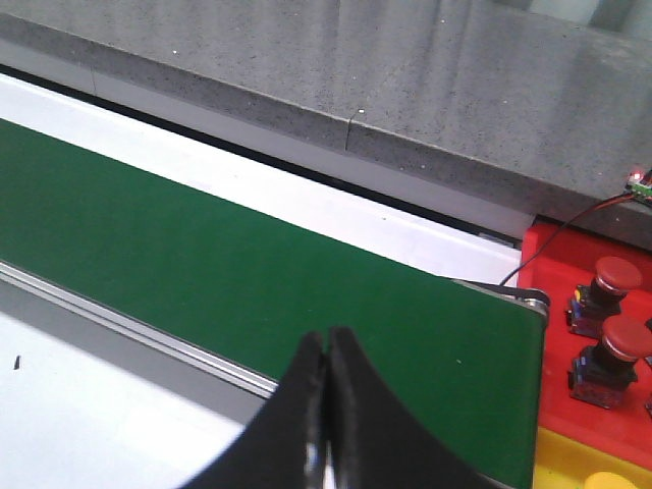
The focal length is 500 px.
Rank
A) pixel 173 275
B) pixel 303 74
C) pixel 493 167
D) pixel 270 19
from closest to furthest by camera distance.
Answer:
pixel 173 275 → pixel 493 167 → pixel 303 74 → pixel 270 19

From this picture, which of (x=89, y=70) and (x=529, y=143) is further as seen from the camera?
(x=89, y=70)

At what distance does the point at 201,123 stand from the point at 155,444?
401 mm

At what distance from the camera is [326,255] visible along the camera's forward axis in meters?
0.414

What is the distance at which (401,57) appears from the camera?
695 millimetres

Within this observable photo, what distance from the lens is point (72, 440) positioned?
349mm

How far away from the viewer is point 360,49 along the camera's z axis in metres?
0.698

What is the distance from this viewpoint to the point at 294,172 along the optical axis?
62.7 centimetres

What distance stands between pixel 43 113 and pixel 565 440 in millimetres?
671

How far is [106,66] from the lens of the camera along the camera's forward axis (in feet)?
2.052

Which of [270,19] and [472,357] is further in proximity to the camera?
[270,19]

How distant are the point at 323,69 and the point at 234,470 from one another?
612 millimetres

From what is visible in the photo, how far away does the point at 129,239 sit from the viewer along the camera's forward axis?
1.319ft

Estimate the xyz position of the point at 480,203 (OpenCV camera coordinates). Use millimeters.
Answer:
(173, -33, 554)

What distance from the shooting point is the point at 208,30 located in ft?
2.231

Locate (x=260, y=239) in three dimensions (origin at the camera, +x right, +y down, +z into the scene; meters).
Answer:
(-0.052, 0.006, 0.419)

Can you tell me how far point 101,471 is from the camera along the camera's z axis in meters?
0.337

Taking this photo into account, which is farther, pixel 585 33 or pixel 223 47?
pixel 585 33

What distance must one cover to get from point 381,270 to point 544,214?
216mm

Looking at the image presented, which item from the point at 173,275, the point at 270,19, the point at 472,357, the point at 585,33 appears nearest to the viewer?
the point at 472,357

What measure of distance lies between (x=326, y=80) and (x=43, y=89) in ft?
1.295

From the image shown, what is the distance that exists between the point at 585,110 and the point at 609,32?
1.333 feet

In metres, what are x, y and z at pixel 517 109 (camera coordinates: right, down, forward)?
(0.236, -0.150, 0.616)
